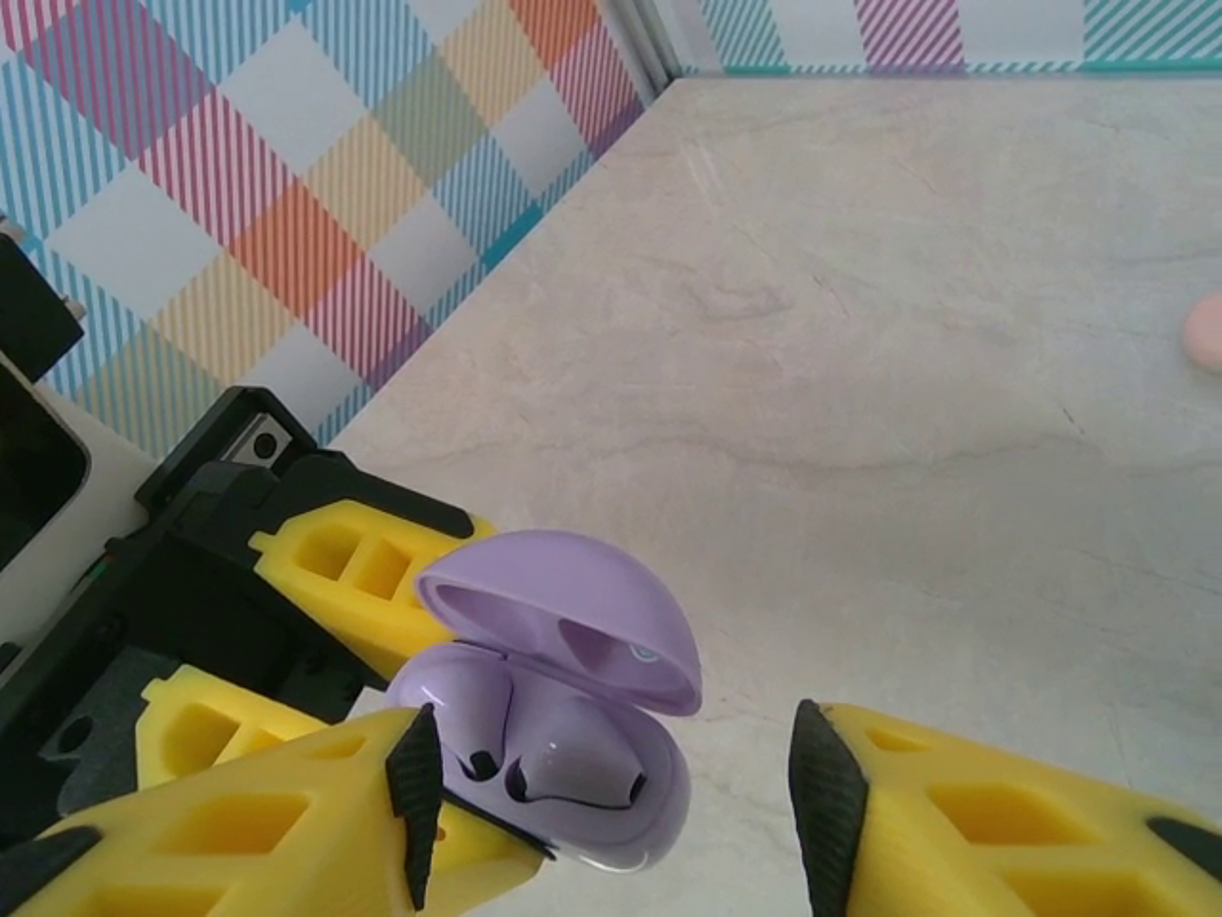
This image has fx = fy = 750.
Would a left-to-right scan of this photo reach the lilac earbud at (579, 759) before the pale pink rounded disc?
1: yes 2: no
1
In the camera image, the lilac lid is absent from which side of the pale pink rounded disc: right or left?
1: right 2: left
1
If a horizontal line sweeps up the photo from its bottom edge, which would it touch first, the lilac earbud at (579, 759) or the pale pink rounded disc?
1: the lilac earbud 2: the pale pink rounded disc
1
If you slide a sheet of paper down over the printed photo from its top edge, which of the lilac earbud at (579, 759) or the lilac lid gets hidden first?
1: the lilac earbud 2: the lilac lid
2
